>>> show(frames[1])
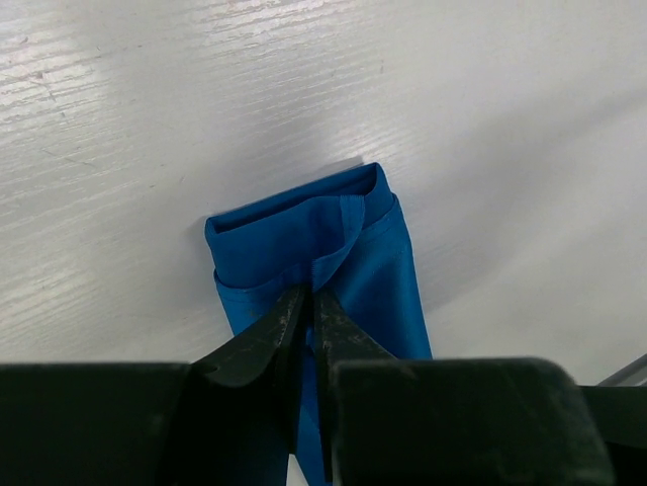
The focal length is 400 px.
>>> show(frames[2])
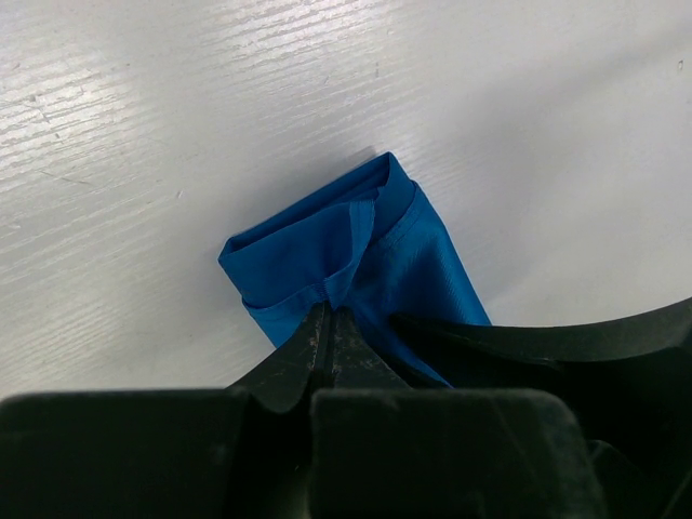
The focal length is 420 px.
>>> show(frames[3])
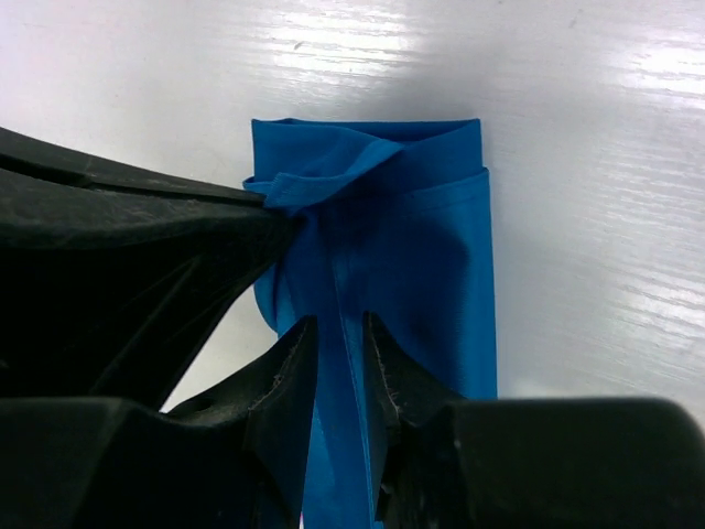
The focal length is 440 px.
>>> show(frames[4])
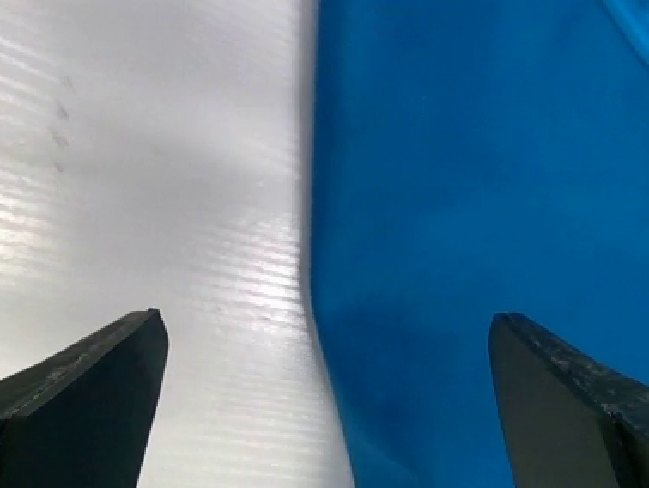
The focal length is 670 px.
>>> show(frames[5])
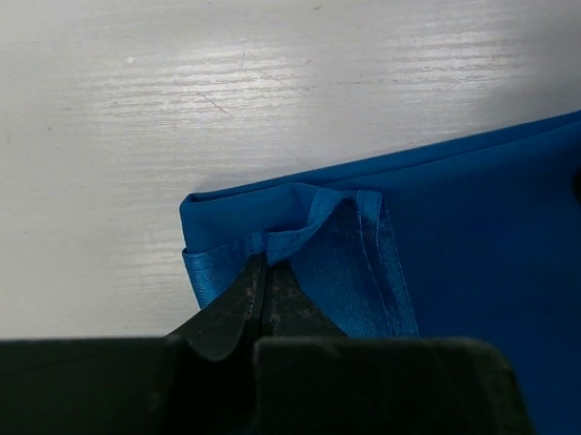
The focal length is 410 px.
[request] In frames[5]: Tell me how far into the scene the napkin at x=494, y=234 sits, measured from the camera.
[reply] About 145 millimetres.
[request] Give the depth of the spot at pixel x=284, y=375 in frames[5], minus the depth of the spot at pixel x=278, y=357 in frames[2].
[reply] -63 millimetres.
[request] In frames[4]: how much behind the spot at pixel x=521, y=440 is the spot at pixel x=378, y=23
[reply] About 69 millimetres.
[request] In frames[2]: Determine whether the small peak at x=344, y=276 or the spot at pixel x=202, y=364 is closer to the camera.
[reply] The small peak at x=344, y=276.
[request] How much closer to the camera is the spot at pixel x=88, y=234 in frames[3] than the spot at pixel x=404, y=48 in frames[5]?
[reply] 61 millimetres.
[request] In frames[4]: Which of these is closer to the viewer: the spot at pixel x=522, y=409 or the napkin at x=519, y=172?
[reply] The spot at pixel x=522, y=409.
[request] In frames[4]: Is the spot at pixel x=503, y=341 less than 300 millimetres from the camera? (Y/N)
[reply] Y.
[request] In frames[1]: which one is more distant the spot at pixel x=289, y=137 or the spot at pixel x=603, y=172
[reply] The spot at pixel x=603, y=172.
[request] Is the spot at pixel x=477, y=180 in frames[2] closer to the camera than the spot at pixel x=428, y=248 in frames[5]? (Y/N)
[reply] N.
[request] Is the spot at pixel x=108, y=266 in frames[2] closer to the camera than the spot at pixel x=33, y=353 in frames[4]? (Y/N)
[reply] Y.
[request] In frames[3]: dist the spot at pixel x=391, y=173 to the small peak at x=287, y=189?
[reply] About 35 millimetres.
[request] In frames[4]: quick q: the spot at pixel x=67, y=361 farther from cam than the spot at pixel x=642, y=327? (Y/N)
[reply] N.
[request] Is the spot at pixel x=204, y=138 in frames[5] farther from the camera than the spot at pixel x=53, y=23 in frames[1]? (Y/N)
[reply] Y.
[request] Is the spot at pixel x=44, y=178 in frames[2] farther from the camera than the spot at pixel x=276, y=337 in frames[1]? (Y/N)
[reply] Y.
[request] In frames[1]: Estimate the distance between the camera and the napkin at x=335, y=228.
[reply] About 153 millimetres.
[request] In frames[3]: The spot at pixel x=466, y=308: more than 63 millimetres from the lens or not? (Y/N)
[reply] Y.
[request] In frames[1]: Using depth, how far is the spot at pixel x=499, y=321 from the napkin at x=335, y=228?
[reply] About 147 millimetres.
